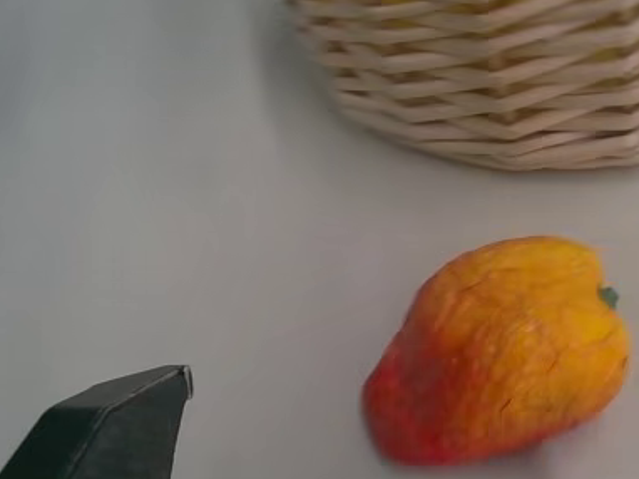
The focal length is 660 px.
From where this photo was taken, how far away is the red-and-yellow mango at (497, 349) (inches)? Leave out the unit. 5.7
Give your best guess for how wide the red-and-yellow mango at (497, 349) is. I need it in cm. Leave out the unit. 6.6
